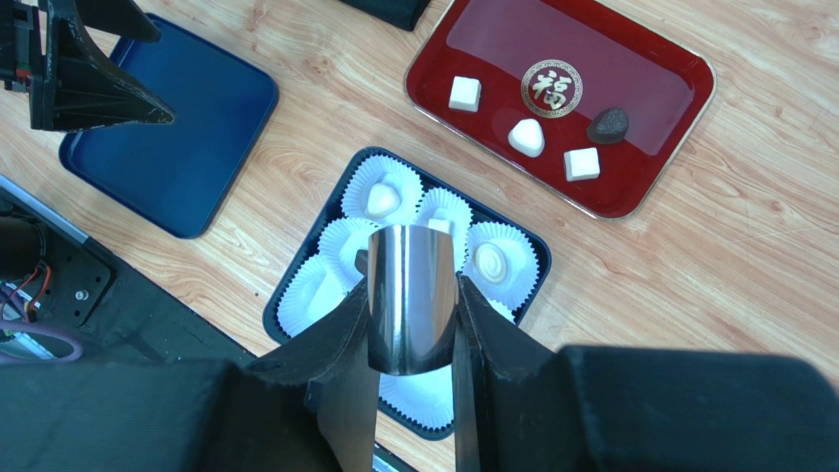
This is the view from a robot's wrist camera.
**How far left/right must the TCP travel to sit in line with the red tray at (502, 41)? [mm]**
right: 83 mm

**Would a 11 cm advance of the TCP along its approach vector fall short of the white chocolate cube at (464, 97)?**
yes

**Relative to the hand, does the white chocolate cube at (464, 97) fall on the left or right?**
right

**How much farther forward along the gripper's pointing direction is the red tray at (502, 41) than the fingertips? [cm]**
about 31.1 cm

